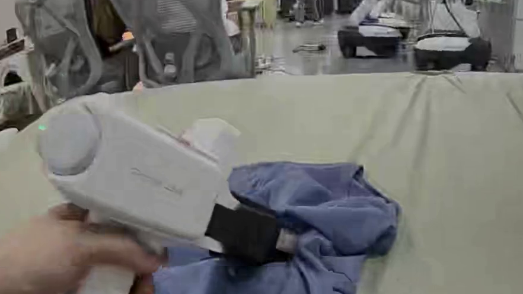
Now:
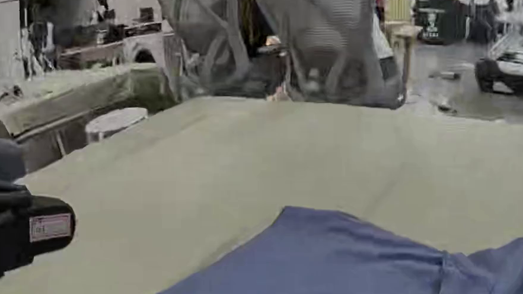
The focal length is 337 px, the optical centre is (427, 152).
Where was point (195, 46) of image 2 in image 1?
[52, 56]
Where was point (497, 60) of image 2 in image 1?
[359, 25]
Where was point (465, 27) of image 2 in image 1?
[333, 0]
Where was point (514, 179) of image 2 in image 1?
[327, 117]
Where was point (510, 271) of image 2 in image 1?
[290, 186]
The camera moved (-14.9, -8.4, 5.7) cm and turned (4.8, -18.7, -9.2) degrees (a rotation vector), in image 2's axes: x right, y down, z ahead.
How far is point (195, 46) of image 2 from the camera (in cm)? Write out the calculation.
Same point in image 1: (52, 56)
Lens distortion: too large to triangulate
Estimated depth ≈ 135.5 cm
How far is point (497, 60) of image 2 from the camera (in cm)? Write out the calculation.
Same point in image 1: (359, 25)
Lens distortion: too large to triangulate
Estimated depth ≈ 366.8 cm
